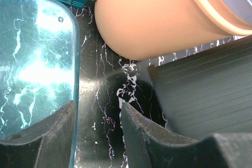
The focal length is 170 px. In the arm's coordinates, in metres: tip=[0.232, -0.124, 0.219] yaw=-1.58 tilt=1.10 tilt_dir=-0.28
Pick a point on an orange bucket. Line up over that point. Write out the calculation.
Orange bucket: at (150, 22)
Where the gripper would land: (49, 108)
Error right in the image: about 0.115 m
Error up in the image: about 0.129 m
Image right, in the arm's axes = (cos(yaw), sin(yaw)) = (cos(-1.58), sin(-1.58)) = (-0.009, -1.000)
Image up, in the arm's axes = (-sin(yaw), cos(yaw)) = (1.000, -0.009)
Move = error right * image right + error up * image up = 0.115 * (-0.009, -1.000) + 0.129 * (1.000, -0.009) = (0.128, -0.116) m
Goal = tip + move = (0.232, -0.124) + (0.128, -0.116) = (0.360, -0.240) m
Length of the move = sqrt(0.128^2 + (-0.116)^2) = 0.173 m
Lined up already (within 0.02 m)? 0.173 >= 0.02, so no
